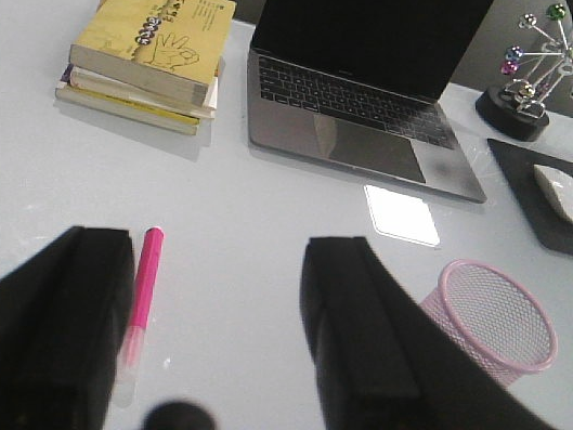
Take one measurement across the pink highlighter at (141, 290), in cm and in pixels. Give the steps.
Real size ≈ 13.8 cm
Opposite edges: (120, 406), (154, 227)
Apparent size = √((154 - 120)² + (406 - 227)²) = 182 px
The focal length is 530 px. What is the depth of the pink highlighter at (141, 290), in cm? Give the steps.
Depth = focal length · real size / apparent size = 530 · 13.8 / 182 = 40.2 cm
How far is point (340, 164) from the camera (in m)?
0.613
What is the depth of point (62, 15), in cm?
67.9
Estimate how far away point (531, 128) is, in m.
0.804
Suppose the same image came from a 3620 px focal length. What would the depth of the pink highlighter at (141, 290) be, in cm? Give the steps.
Depth = focal length · real size / apparent size = 3620 · 13.8 / 182 = 274.5 cm
